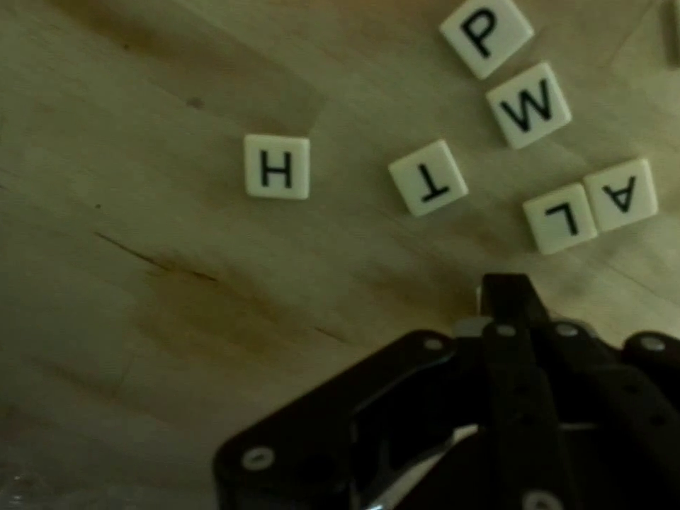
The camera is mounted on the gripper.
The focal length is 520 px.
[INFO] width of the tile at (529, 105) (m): 0.02
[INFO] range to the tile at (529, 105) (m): 0.15
